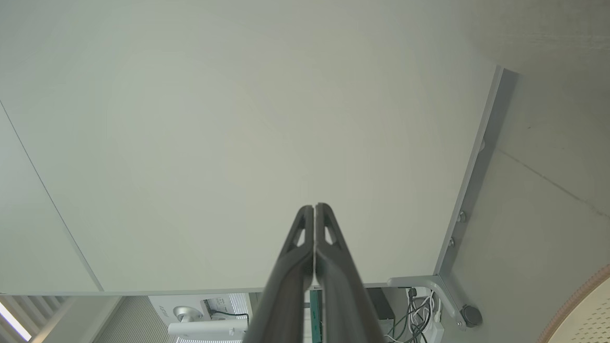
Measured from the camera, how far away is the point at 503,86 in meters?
0.675

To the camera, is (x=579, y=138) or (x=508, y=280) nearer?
(x=579, y=138)

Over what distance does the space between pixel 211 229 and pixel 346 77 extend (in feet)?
1.859

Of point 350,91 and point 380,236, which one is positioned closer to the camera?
point 350,91

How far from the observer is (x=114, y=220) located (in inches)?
28.69

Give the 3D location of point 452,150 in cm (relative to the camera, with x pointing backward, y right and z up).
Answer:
(-68.3, 40.0, 5.6)

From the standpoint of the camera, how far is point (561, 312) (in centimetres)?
34.1

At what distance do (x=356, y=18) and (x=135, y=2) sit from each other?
0.446m

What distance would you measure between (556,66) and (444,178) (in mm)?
554

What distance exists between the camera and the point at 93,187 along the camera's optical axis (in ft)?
2.230

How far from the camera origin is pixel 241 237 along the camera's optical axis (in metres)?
0.783

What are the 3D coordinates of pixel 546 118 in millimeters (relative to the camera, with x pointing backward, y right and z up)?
(-541, 534, 119)

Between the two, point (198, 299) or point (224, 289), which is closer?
point (224, 289)

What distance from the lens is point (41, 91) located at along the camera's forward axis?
0.573 metres

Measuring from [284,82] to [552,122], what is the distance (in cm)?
59.6

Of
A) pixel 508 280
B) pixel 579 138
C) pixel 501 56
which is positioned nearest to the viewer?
pixel 501 56

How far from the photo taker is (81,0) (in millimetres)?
513

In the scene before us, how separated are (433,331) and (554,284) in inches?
24.34

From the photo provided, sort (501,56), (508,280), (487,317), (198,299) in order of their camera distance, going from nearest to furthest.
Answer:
(501,56)
(508,280)
(487,317)
(198,299)

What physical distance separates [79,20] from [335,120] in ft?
1.874

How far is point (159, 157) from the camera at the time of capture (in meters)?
0.662

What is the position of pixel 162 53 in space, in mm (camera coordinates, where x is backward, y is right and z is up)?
(-567, -304, 253)

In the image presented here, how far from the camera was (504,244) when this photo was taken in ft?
2.129
